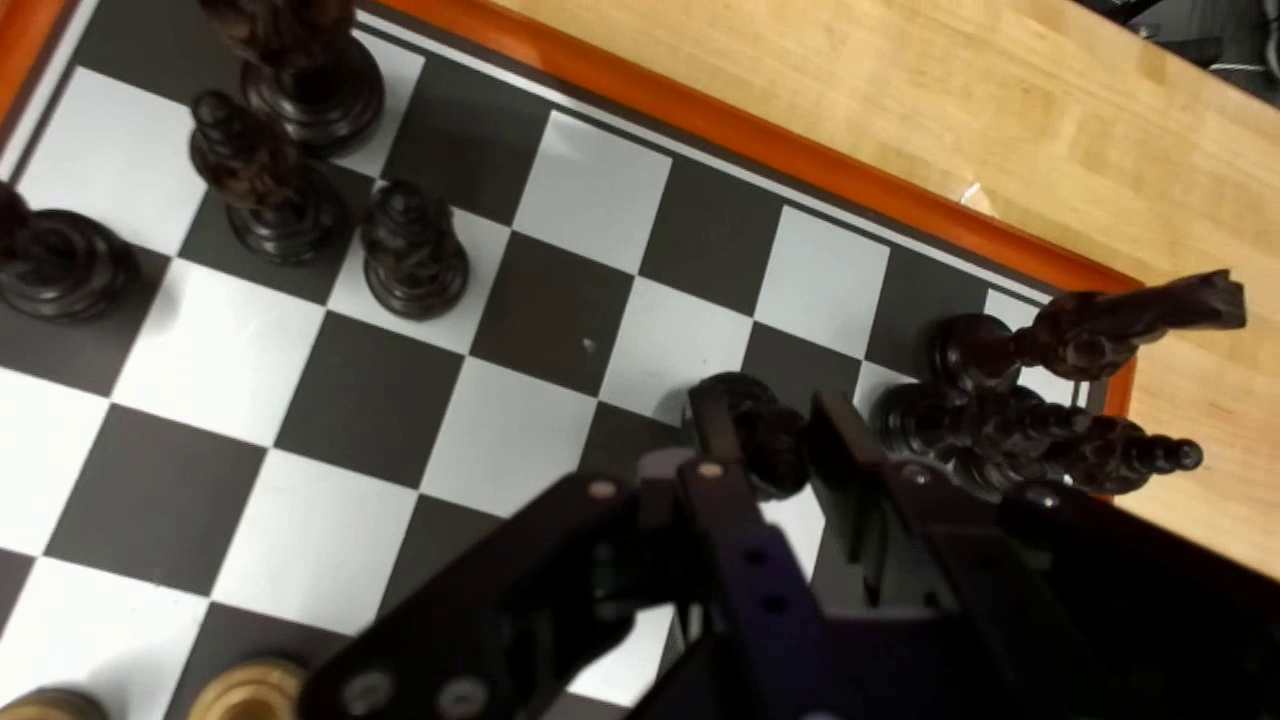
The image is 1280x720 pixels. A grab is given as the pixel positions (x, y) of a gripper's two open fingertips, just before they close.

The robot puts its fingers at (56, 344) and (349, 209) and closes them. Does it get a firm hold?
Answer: No

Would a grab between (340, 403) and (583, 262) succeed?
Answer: No

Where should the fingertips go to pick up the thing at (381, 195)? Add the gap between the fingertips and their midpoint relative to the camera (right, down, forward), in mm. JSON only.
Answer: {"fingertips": [[411, 135], [413, 373]], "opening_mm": 58, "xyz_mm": [-54, -26, 173]}

